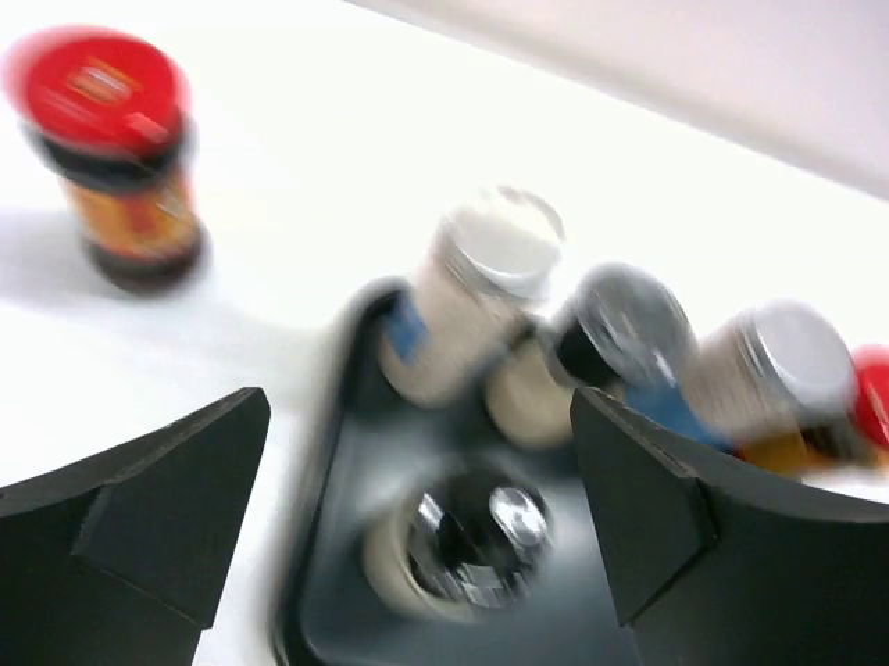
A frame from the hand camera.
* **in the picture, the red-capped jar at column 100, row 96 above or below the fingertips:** above
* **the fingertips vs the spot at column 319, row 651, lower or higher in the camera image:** higher
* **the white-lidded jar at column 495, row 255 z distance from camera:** 0.230 m
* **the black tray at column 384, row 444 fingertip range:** 0.193 m
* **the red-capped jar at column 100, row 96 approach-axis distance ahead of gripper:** 0.140 m
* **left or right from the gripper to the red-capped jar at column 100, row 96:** left
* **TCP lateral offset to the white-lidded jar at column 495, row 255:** 0.031 m to the right
